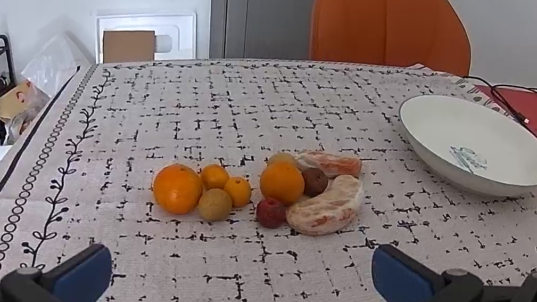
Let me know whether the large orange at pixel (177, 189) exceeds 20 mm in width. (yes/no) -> Yes
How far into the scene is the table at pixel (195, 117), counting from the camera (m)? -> About 0.453 m.
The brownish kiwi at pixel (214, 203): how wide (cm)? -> Around 2.6 cm across.
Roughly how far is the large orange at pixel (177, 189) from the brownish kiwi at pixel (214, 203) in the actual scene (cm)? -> Somewhere around 3.1 cm.
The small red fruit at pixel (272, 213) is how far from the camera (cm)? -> The camera is 30.7 cm from the small red fruit at pixel (272, 213).
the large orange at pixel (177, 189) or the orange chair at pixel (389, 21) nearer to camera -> The large orange is closer.
